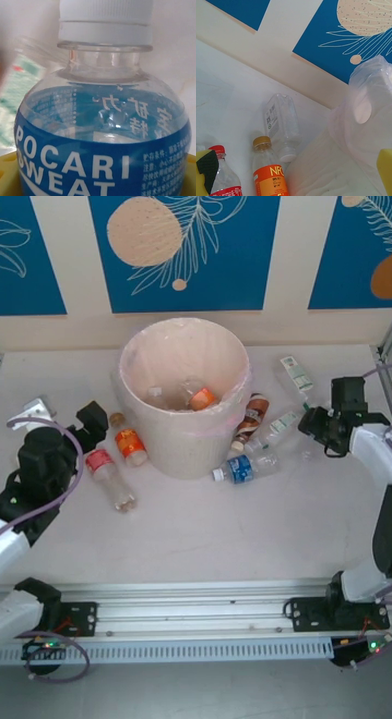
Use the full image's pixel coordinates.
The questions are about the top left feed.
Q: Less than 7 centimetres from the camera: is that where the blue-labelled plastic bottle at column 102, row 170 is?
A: yes
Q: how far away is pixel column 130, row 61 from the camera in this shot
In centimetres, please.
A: 7.1 centimetres
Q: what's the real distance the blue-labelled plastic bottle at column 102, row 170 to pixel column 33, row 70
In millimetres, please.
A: 115 millimetres
